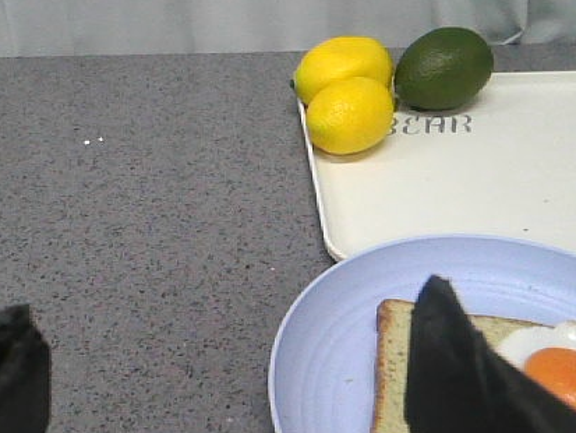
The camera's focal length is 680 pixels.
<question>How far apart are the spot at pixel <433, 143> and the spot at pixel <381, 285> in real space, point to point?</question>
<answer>0.198 m</answer>
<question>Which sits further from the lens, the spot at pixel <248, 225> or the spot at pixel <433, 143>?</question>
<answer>The spot at pixel <433, 143></answer>
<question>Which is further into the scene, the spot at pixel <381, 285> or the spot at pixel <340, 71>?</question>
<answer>The spot at pixel <340, 71></answer>
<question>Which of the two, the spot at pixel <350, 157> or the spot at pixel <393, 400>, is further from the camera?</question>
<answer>The spot at pixel <350, 157></answer>
